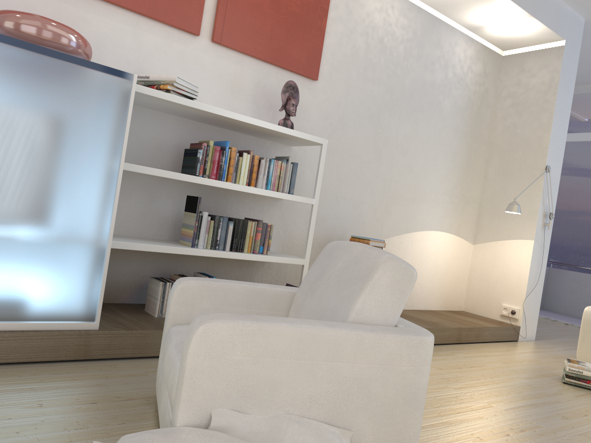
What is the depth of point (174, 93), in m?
3.34
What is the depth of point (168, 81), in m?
3.32
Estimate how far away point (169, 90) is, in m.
3.32
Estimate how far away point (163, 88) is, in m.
3.33
